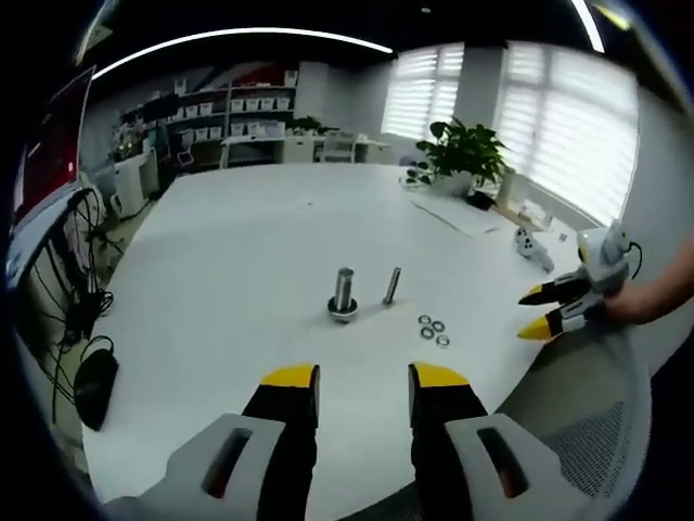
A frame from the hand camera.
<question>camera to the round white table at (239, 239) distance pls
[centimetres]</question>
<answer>40.1</answer>
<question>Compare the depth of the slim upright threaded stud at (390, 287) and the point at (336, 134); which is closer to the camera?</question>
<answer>slim upright threaded stud at (390, 287)</answer>
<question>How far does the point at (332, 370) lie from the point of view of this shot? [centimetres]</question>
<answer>22.3</answer>
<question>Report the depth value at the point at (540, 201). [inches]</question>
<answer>69.0</answer>
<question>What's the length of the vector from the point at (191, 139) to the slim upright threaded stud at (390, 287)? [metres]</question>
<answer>4.986</answer>
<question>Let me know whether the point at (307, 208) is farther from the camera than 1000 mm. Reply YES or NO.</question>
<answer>NO</answer>
